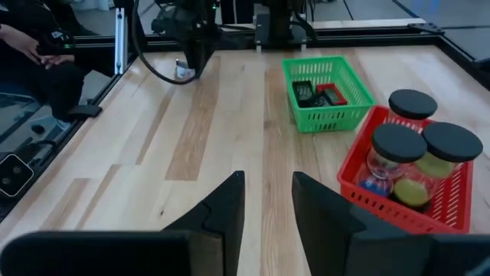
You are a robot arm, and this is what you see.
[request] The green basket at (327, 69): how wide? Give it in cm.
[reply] approximately 11.6 cm
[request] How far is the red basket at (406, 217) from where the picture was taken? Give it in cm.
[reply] approximately 23.8 cm
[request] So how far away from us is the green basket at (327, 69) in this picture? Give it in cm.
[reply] approximately 45.9 cm
